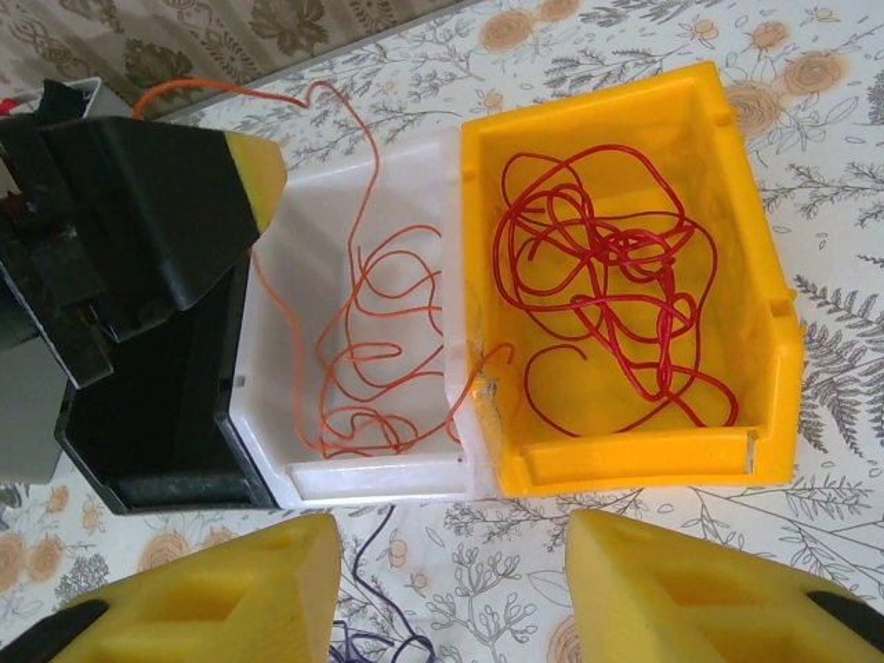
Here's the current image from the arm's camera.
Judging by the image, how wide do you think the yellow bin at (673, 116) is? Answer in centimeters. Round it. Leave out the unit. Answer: 12
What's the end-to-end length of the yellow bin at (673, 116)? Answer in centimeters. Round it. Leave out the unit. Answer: 18
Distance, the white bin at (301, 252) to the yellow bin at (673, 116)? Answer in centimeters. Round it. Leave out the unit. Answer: 21
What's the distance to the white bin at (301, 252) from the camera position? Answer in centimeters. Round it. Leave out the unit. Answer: 32
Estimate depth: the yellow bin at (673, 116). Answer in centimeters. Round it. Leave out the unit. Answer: 25
